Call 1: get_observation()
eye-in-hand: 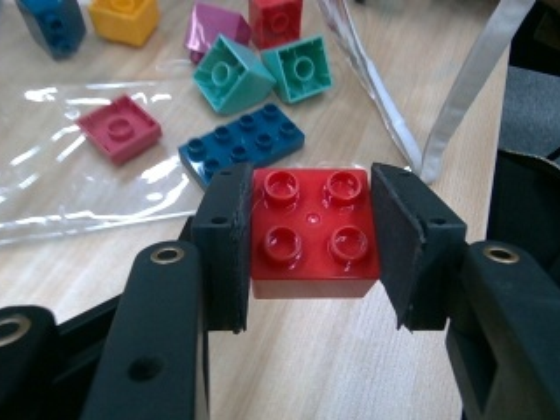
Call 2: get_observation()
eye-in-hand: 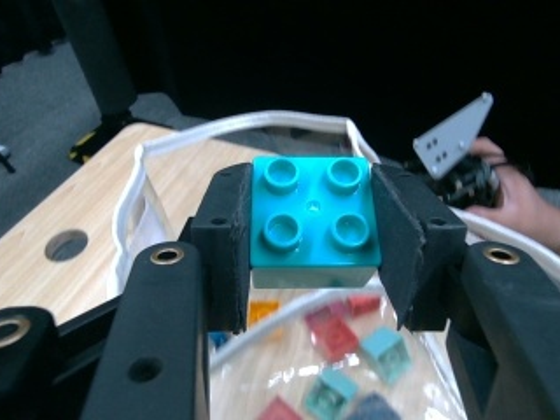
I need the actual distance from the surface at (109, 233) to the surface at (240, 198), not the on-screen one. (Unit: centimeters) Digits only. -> 43.3
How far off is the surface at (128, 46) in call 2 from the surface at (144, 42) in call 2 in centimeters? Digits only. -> 6.2
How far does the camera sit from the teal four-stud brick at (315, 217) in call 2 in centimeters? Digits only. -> 11.3
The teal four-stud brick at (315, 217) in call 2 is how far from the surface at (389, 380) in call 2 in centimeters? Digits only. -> 29.2
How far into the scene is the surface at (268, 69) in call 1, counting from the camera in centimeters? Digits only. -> 23.4
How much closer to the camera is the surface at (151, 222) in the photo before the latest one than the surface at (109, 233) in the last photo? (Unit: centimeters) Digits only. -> 28.5
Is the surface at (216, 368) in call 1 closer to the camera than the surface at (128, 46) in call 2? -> yep
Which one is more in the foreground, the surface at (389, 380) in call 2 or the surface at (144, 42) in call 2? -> surface at (389, 380) in call 2
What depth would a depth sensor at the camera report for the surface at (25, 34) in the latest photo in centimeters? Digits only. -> 228.1
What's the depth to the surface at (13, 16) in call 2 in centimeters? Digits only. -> 219.8
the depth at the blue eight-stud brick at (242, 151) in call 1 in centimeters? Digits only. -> 20.3
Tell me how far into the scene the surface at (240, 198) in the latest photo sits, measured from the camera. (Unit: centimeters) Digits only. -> 9.4
